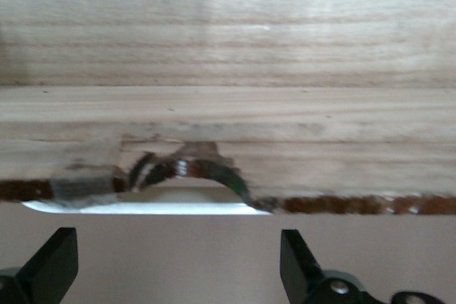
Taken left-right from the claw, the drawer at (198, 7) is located 0.009 m to the right.
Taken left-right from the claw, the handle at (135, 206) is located 0.015 m to the left.
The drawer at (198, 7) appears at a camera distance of 0.153 m.
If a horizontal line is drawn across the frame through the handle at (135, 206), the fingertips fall below it.
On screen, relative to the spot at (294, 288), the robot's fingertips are higher.
